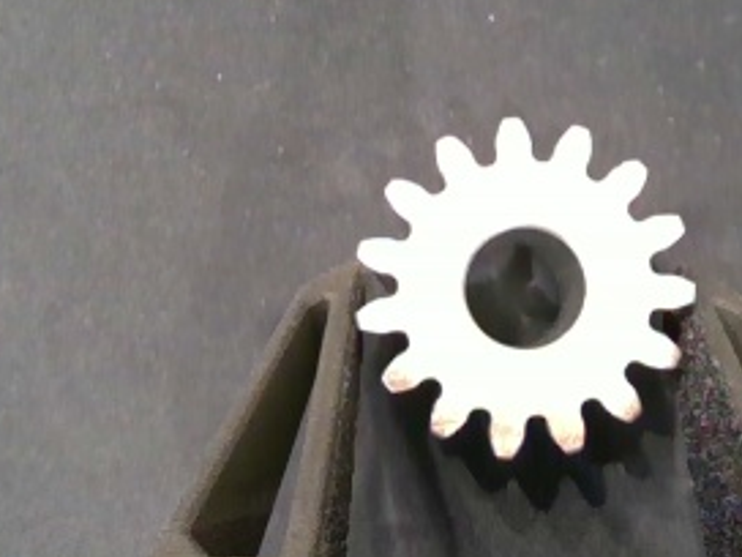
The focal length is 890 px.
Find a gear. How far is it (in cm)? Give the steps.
Pixel: (527, 211)
Opposite edges: (396, 288), (694, 288)
Span in the image = 694 − 396 = 298 px
True span ≈ 3.8 cm
Distance from the camera = focal length × true span ÷ span in the image = 890 × 3.8 ÷ 298 = 11.3 cm
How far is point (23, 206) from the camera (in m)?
0.138
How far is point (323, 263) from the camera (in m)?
0.138
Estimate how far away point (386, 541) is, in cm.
13.9
